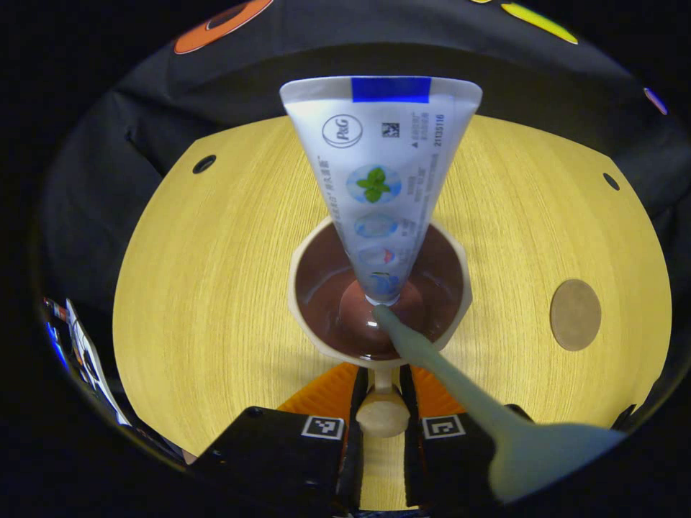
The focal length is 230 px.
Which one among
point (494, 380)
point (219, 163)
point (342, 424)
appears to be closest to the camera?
point (342, 424)

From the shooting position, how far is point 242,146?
37.7 cm

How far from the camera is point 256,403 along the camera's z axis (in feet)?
0.600

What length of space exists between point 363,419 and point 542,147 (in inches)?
21.12

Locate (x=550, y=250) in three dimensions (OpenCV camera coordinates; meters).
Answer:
(0.244, -0.015, 0.197)

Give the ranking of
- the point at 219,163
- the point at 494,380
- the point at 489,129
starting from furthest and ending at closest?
the point at 219,163 → the point at 489,129 → the point at 494,380

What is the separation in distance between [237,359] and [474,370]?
23.9cm

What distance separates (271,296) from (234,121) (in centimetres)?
40.9

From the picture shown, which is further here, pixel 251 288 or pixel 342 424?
pixel 251 288

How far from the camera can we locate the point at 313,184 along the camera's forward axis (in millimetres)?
293

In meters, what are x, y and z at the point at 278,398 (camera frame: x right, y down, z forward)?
(-0.074, 0.155, 0.184)

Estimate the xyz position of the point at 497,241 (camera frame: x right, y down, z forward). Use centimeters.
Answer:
(16.7, -2.4, 21.5)

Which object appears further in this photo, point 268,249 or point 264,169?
point 264,169

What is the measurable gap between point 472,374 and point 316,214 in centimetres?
25.8

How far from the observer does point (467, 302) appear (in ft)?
0.310

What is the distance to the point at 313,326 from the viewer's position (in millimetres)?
108

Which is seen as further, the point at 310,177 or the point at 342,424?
the point at 310,177

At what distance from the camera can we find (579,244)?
0.189 meters

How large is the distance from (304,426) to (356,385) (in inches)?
1.75

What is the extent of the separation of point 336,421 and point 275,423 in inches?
0.97

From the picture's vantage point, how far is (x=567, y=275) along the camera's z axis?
17.8cm

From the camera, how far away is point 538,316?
0.556 feet

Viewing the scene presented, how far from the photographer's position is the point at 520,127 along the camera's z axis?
29.6cm
